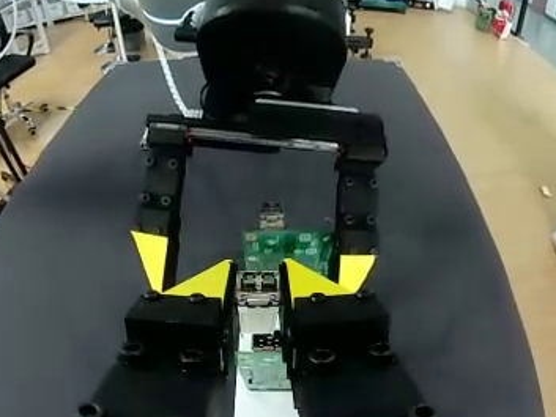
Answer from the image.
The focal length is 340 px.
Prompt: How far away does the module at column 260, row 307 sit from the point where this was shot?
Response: ~4.8 in

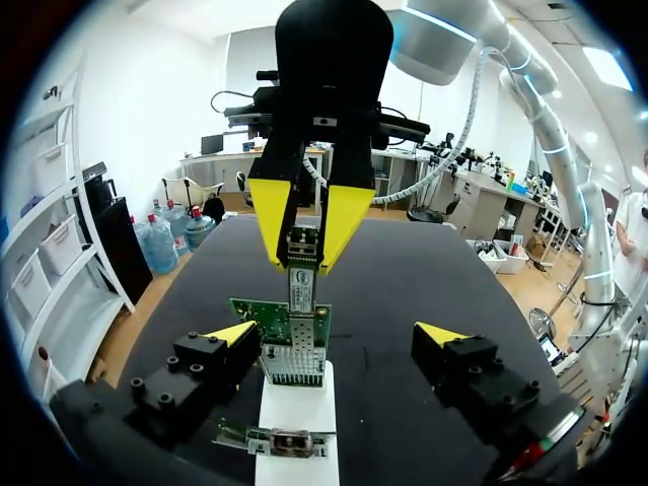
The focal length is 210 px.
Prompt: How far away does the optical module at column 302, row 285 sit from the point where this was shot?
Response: ~4.1 in

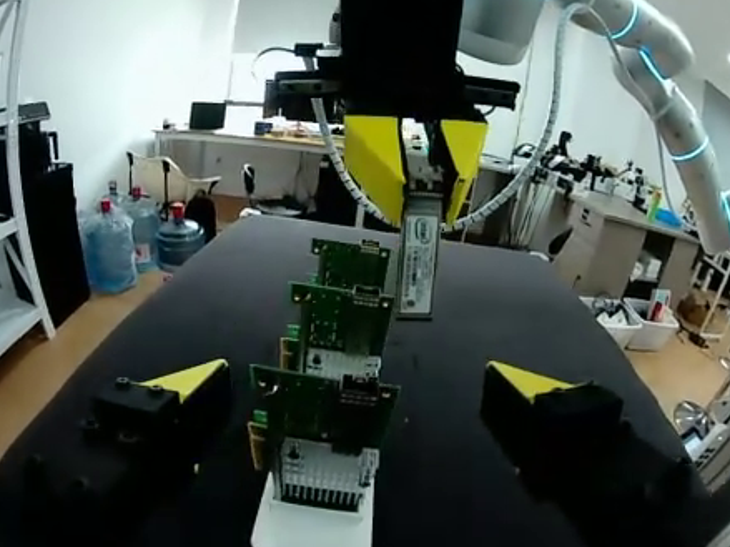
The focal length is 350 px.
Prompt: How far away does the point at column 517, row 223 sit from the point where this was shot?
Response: ~100.4 in

